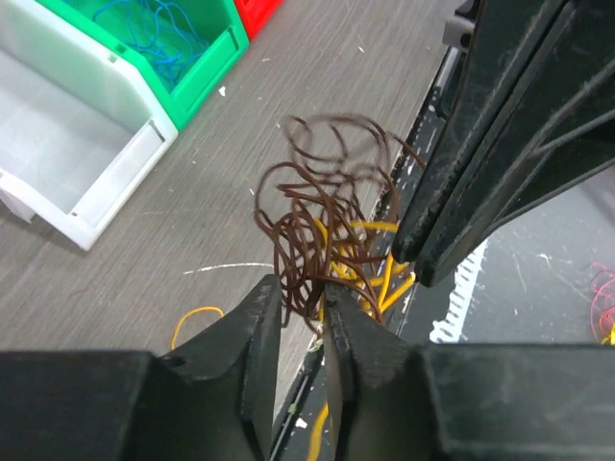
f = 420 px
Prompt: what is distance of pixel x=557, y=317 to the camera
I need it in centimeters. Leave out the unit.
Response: 47.8

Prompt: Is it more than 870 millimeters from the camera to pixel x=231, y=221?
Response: Nope

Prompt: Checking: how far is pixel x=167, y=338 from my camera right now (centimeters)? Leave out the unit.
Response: 32.6

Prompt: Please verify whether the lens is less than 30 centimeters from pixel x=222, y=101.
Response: Nope

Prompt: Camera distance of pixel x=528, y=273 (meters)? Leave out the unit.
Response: 0.481

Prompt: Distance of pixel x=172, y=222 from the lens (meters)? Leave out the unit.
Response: 0.353

